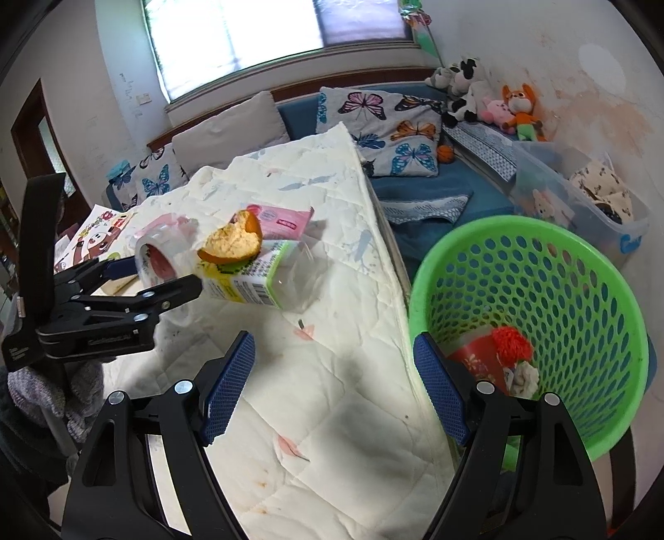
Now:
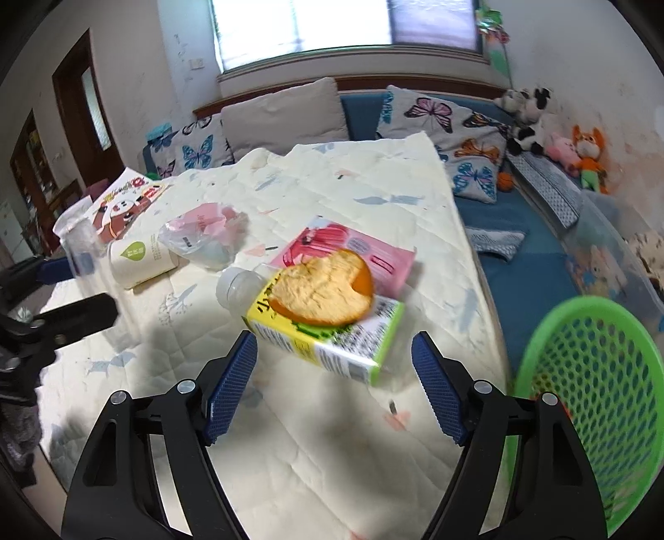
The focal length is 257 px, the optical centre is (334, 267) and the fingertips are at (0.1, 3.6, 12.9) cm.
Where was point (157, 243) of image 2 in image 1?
[129, 249]
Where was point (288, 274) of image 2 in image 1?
[212, 238]
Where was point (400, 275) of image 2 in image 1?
[300, 229]
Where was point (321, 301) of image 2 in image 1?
[234, 250]
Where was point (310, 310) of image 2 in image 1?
[226, 256]
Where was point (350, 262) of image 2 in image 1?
[245, 217]
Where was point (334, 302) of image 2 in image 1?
[242, 248]
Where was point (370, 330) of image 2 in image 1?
[266, 260]
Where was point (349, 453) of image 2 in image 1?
[267, 363]
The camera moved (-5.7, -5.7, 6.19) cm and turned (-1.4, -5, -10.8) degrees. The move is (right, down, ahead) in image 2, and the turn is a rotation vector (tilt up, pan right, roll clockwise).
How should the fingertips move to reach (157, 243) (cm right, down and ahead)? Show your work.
Match in image 1: (129, 249)
Lens distortion: too large to triangulate
Depth by eye ≈ 24.8 cm
Right of the camera ≈ -20.6 cm
Down from the camera ≈ -2.9 cm
From the fingertips = (right, down, depth) - fingertips = (-20.6, -2.9, 24.8) - (0.1, 3.6, 12.9) = (-20.7, -6.5, 11.9) cm
Is that point where the fingertips would close? no
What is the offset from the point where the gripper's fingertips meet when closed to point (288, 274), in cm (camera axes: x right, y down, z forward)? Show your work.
Match in image 1: (212, 238)
Lens distortion: too large to triangulate
Depth by eye ≈ 16.6 cm
Right of the camera = (x - centre x) · depth / focal length = (288 - 334) · 16.6 / 257 = -3.0 cm
Down from the camera = (y - centre y) · depth / focal length = (274 - 267) · 16.6 / 257 = 0.5 cm
From the fingertips = (right, down, depth) - fingertips = (-3.0, 0.5, 16.6) - (0.1, 3.6, 12.9) = (-3.1, -3.1, 3.7) cm
Is that point where the fingertips would close? no
